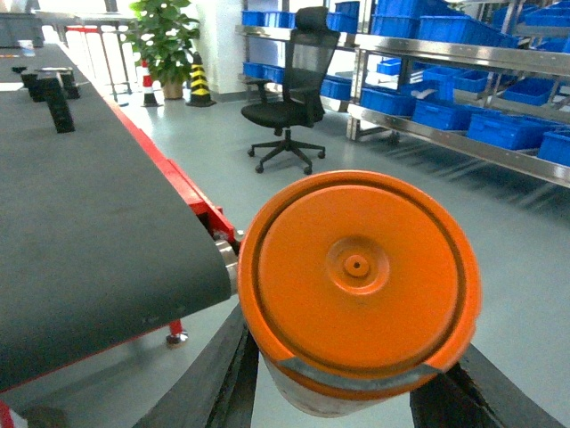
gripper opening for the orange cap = 4.4 cm
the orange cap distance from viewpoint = 6.6 cm
